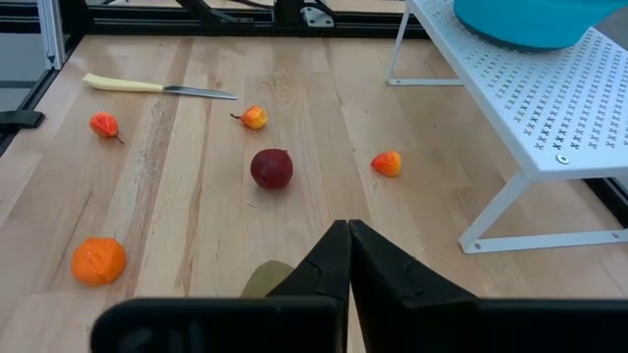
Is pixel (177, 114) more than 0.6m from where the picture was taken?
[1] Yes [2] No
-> 2
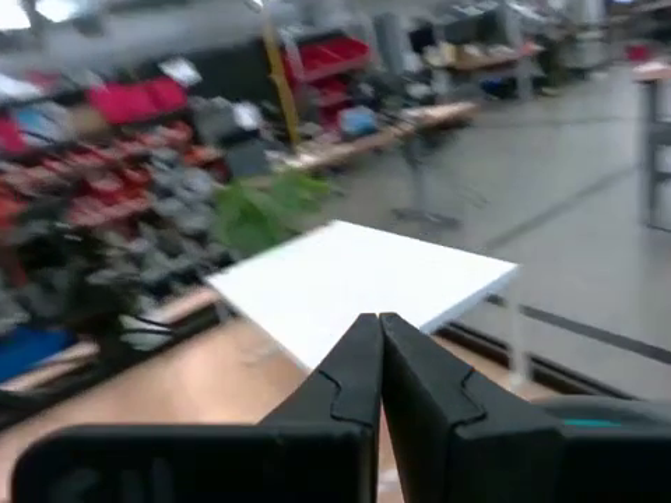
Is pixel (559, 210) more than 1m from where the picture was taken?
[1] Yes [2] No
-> 1
